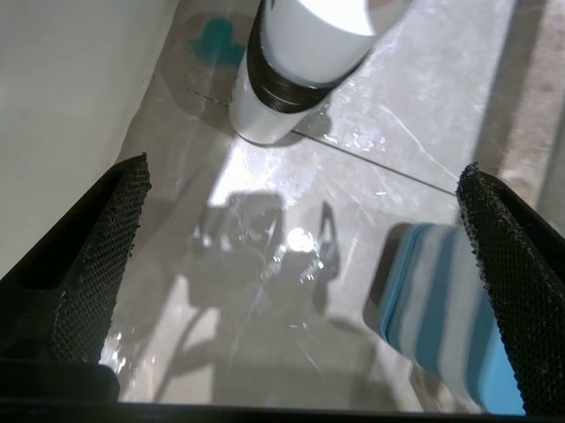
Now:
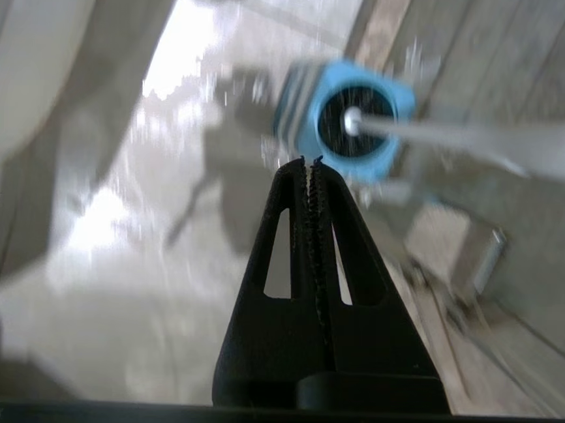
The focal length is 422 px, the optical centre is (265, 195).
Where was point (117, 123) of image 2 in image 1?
[139, 317]
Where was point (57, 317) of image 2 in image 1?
out of view
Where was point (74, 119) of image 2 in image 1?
hidden
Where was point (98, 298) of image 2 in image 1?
out of view
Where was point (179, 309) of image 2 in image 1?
out of view
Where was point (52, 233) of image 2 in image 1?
out of view
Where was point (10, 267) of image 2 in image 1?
out of view
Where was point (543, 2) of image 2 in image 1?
out of view
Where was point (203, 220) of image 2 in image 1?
out of view
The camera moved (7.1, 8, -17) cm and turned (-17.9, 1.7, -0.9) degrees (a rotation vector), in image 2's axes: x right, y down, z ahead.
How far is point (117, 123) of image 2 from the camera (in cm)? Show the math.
Match in image 1: (139, 317)
Lens distortion: small
Without the rotation = (139, 317) rotated by (17.9, -1.7, 0.9) degrees = (129, 180)
Parallax in y = 180 − 123 = 57 px
Pixels from centre = 180 − 195 = -15 px
Depth = (focal length × move down − pixels from centre × move ahead) ÷ parallax = (422 × 8 − (-15) × (-17)) ÷ 57 = (3376 − 255) ÷ 57 = 3121 ÷ 57 = 54.8 cm
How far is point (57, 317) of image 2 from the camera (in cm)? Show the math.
Match in image 1: out of view, so can't triangulate
Depth ≈ 59.8 cm
